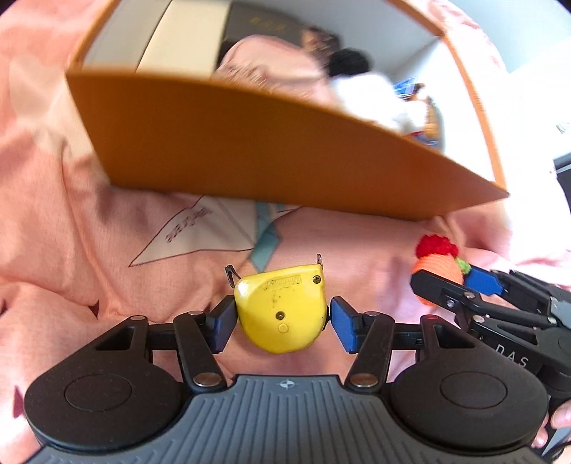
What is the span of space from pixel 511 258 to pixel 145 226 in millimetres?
389

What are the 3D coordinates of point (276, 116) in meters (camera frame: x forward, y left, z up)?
(0.098, 0.004, 0.049)

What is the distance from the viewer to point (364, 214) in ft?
0.778

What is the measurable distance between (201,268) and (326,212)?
0.112 meters

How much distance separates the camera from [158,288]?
149 millimetres

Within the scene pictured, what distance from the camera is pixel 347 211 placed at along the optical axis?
0.748ft

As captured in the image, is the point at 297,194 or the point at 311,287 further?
the point at 297,194

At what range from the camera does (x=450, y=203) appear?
208mm

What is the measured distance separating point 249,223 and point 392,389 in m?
0.154

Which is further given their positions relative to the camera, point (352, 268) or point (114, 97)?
point (352, 268)

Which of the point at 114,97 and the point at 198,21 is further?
the point at 198,21

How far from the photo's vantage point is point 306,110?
0.308 ft

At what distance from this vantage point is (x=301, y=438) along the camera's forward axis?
43 mm

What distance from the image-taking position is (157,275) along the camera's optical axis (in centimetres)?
15.0

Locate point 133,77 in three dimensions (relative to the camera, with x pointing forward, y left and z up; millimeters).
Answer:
(67, 51, 54)

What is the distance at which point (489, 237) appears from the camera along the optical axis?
25.0 cm

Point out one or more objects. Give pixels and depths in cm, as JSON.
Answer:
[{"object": "yellow tape measure", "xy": [282, 314], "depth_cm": 12.6}]

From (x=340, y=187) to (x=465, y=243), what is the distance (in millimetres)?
201
